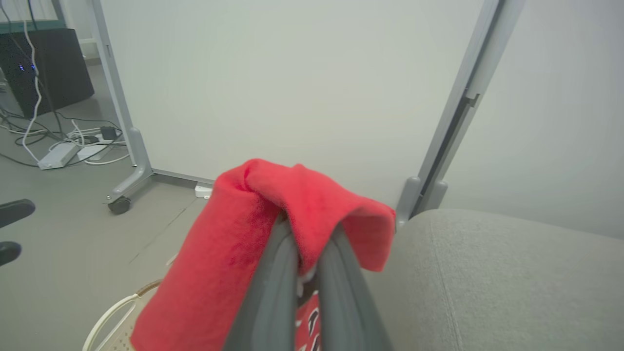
How far away does the surface at (561, 338) sit from the point where this was shot in mm? Just the number. Answer: 225
Tell me how far into the scene the surface at (556, 56) sits, measured from the camera. (in mm) Just the number. Answer: 486
How far apart, point to point, are the surface at (556, 56) and the surface at (297, 100) in mm? Just the number. Answer: 602
Which is more close to camera, the surface at (271, 139) or the surface at (55, 162)? Answer: surface at (271, 139)
Given the surface at (297, 100) and the surface at (254, 146), return the one closer to the camera. Answer: surface at (297, 100)
What's the range from the camera to the surface at (219, 20) in mm? Just the number. Answer: 581
Measure how far the surface at (561, 338) and the surface at (271, 139) are from each other. (in mm) Just the number. Answer: 693
